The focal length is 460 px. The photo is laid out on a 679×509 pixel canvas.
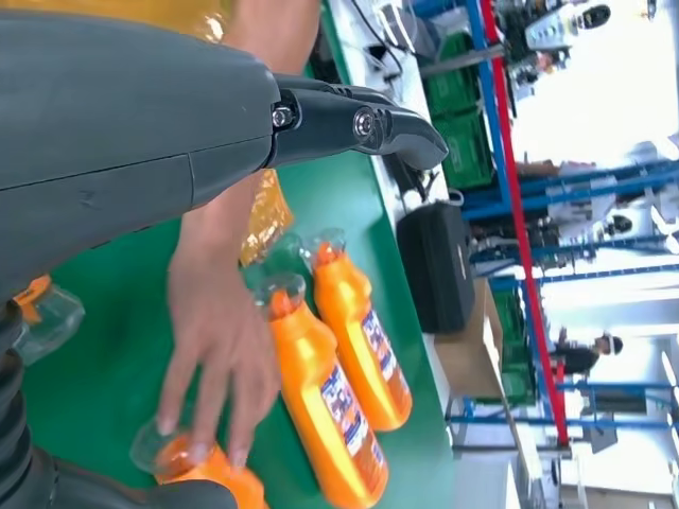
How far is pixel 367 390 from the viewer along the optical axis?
572 millimetres

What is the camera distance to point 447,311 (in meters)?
0.84

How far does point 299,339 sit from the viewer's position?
0.46 m

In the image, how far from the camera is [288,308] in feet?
1.48

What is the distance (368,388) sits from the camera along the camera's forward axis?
0.57 metres

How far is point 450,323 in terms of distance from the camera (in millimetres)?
848

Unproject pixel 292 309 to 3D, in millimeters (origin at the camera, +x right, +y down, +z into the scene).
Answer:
(-47, 54, 453)

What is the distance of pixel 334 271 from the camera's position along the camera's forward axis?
1.794ft

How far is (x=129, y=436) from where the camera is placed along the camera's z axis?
1.105 ft

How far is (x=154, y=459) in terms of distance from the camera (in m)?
0.32
